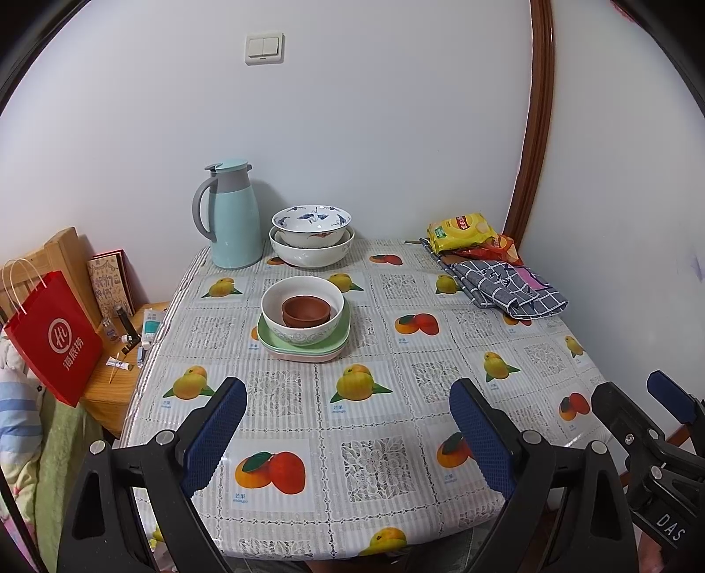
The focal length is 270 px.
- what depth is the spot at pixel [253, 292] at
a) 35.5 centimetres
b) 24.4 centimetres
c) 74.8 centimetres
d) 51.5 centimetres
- d
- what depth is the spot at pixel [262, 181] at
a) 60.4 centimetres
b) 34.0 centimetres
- a
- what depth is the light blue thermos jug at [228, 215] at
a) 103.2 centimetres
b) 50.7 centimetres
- b
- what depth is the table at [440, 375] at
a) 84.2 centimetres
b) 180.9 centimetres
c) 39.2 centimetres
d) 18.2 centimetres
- c
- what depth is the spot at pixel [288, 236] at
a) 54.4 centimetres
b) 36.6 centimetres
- a
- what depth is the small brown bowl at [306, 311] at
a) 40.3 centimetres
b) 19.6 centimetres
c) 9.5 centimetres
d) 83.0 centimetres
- a
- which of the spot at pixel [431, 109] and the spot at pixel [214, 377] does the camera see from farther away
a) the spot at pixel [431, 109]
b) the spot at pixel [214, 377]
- a
